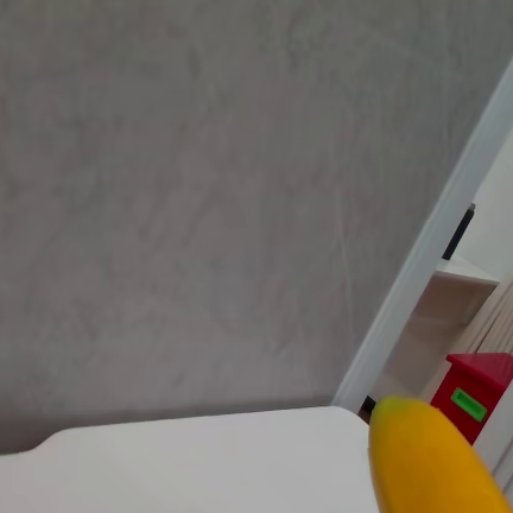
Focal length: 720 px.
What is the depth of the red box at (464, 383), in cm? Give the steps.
Real span ≈ 14.3 cm
Edges: (447, 373), (497, 402)
Apparent span = sqrt((497 - 447)^2 + (402 - 373)^2) = 58 px
Distance from the camera = focal length * real span / apparent span = 720 * 14.3 / 58 = 177.5 cm
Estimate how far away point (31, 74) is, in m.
0.425
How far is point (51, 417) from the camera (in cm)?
57.8
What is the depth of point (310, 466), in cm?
69.5
